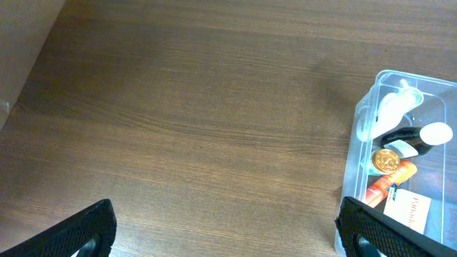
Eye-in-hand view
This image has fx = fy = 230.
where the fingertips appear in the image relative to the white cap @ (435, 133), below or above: below
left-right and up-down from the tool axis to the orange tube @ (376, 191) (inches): right by 9.7, then down by 7.5
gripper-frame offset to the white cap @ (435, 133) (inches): right by 11.9, then down by 3.2, then forward by 9.0
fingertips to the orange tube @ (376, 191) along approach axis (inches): 9.0
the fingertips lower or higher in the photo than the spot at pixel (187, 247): higher
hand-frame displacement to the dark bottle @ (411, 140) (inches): right by 11.4, then down by 4.1, then forward by 9.8
